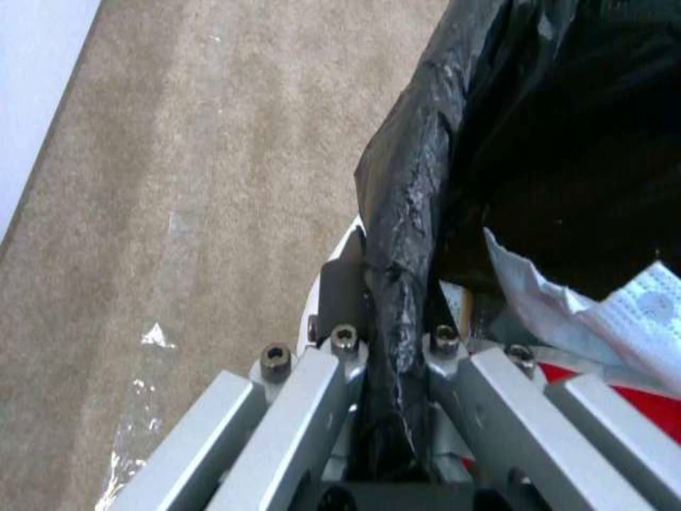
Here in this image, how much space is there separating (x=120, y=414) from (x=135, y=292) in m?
0.122

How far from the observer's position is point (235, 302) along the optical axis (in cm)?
50.0

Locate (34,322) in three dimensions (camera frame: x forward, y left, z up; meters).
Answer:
(0.439, 0.390, -0.065)

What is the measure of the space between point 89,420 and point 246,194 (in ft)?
1.020

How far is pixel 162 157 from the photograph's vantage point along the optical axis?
0.560m

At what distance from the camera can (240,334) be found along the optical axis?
0.487 metres

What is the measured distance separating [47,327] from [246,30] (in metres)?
0.522

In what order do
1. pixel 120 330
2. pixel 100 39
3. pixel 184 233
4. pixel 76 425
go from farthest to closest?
pixel 100 39, pixel 184 233, pixel 120 330, pixel 76 425

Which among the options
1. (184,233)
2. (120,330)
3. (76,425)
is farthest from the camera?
(184,233)

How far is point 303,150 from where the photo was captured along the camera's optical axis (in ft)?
2.044

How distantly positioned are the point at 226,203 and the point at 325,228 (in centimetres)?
16.1

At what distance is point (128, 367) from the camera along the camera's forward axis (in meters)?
0.443

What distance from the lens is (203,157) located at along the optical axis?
57.5 centimetres

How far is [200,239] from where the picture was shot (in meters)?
0.524

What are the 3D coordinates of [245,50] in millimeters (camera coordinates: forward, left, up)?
(681, 186, 304)

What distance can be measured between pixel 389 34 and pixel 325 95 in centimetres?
22.8

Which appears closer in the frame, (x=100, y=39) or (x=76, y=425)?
(x=76, y=425)

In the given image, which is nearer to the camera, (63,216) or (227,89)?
(63,216)

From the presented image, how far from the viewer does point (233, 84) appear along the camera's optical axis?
644 mm

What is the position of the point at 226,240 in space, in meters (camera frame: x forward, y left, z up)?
(0.531, 0.173, 0.016)

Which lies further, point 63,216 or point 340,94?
point 340,94

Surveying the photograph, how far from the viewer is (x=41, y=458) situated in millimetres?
393

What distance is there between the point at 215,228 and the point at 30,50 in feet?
0.972
